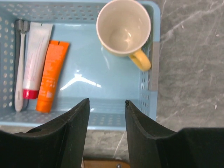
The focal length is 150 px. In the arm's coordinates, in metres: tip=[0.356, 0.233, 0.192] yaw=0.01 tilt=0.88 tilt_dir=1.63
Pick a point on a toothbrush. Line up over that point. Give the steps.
Toothbrush: at (19, 70)
Going straight down, the gripper lands at: (114, 92)
Gap right in the picture ≈ -0.197 m
Gap up in the picture ≈ 0.046 m
Picture right, in the arm's axes = (cos(yaw), sin(yaw)) = (cos(0.01), sin(0.01)) = (1.000, 0.010)
Picture up, in the arm's axes = (-sin(yaw), cos(yaw)) = (-0.010, 1.000)
Move = gap right × picture right + gap up × picture up = -0.197 × (1.000, 0.010) + 0.046 × (-0.010, 1.000) = (-0.197, 0.044) m
New position = tip + move = (0.356, 0.233) + (-0.197, 0.044) = (0.159, 0.277) m
Length of the move = √((-0.197)² + 0.044²) = 0.202 m
Lined up before moving (within 0.02 m)? 0.202 ≥ 0.02, so no
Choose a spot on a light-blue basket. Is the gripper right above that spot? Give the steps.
Light-blue basket: at (3, 117)
Going straight down, the gripper lands at: (114, 92)
Gap right in the picture ≈ -0.200 m
Gap up in the picture ≈ -0.043 m
Picture right, in the arm's axes = (cos(yaw), sin(yaw)) = (cos(0.01), sin(0.01)) = (1.000, 0.010)
Picture up, in the arm's axes = (-sin(yaw), cos(yaw)) = (-0.010, 1.000)
Move = gap right × picture right + gap up × picture up = -0.200 × (1.000, 0.010) + (-0.043) × (-0.010, 1.000) = (-0.200, -0.045) m
New position = tip + move = (0.356, 0.233) + (-0.200, -0.045) = (0.156, 0.188) m
Length of the move = √((-0.200)² + (-0.045)²) = 0.205 m
Lined up (within 0.02 m)? 0.205 ≥ 0.02, so no
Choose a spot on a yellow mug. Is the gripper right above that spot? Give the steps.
Yellow mug: at (124, 28)
Going straight down, the gripper lands at: (114, 92)
Gap right in the picture ≈ 0.019 m
Gap up in the picture ≈ 0.132 m
Picture right, in the arm's axes = (cos(yaw), sin(yaw)) = (cos(0.01), sin(0.01)) = (1.000, 0.010)
Picture up, in the arm's axes = (-sin(yaw), cos(yaw)) = (-0.010, 1.000)
Move = gap right × picture right + gap up × picture up = 0.019 × (1.000, 0.010) + 0.132 × (-0.010, 1.000) = (0.018, 0.132) m
New position = tip + move = (0.356, 0.233) + (0.018, 0.132) = (0.374, 0.365) m
Length of the move = √(0.018² + 0.132²) = 0.133 m
Lined up (within 0.02 m)? 0.133 ≥ 0.02, so no
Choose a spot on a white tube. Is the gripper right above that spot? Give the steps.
White tube: at (34, 59)
Going straight down, the gripper lands at: (114, 92)
Gap right in the picture ≈ -0.162 m
Gap up in the picture ≈ 0.068 m
Picture right, in the arm's axes = (cos(yaw), sin(yaw)) = (cos(0.01), sin(0.01)) = (1.000, 0.010)
Picture up, in the arm's axes = (-sin(yaw), cos(yaw)) = (-0.010, 1.000)
Move = gap right × picture right + gap up × picture up = -0.162 × (1.000, 0.010) + 0.068 × (-0.010, 1.000) = (-0.163, 0.066) m
New position = tip + move = (0.356, 0.233) + (-0.163, 0.066) = (0.193, 0.299) m
Length of the move = √((-0.163)² + 0.066²) = 0.176 m
Lined up (within 0.02 m)? 0.176 ≥ 0.02, so no
